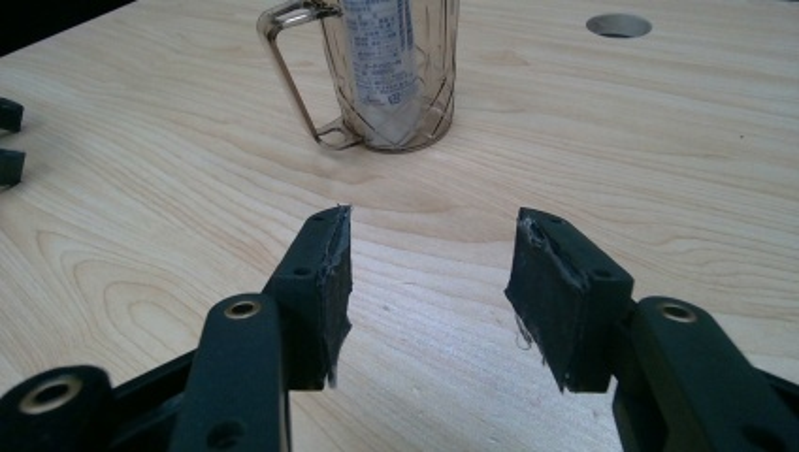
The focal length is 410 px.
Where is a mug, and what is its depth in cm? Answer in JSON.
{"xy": [389, 36], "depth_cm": 19.5}
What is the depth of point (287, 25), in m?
0.193
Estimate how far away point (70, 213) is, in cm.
24.4
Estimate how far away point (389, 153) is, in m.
0.251
